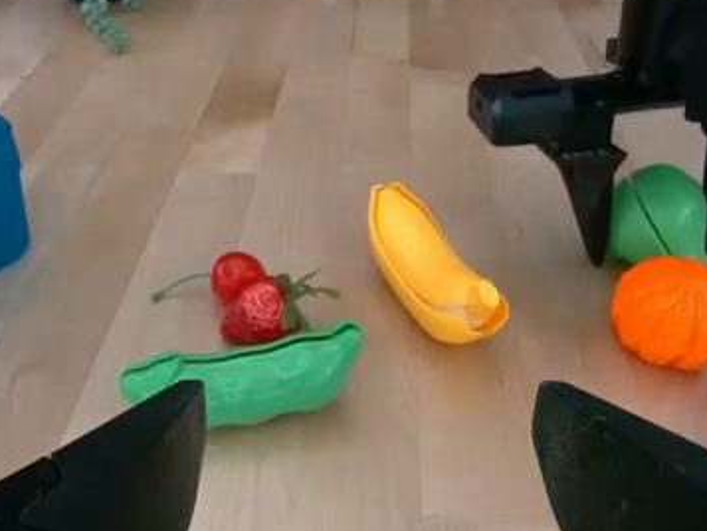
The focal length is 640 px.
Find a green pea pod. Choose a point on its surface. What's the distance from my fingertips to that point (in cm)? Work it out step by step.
Where the fingertips would meet: at (370, 414), depth ≈ 11.0 cm
Green pea pod: at (280, 377), depth ≈ 23.8 cm
Forward = object depth − fingertip depth = 23.8 − 11.0 = 12.8 cm
Right of the fingertips ≈ -2.1 cm
Down from the fingertips ≈ 0.9 cm
Distance = √(forward² + right² + down²) = √(12.8² + (-2.1)² + 0.9²) = 13.0 cm
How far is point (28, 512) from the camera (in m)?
0.062
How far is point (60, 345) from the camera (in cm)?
27.6
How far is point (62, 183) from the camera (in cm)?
37.0
